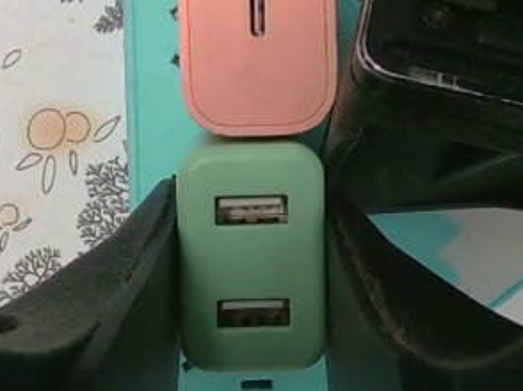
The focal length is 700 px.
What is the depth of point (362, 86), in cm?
9.2
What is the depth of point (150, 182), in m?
0.161
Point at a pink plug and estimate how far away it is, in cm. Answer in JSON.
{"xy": [257, 16], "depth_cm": 12.0}
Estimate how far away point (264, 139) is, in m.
0.124
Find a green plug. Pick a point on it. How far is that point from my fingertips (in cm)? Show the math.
Where the fingertips would meet: at (255, 200), depth: about 14.9 cm
Green plug: at (251, 256), depth: about 11.9 cm
Forward = object depth - fingertip depth = 11.9 - 14.9 = -3.0 cm
Right of the fingertips: about 0.0 cm
Down from the fingertips: about 0.6 cm
Total distance = sqrt(forward^2 + right^2 + down^2) = sqrt((-3.0)^2 + 0.0^2 + 0.6^2) = 3.1 cm
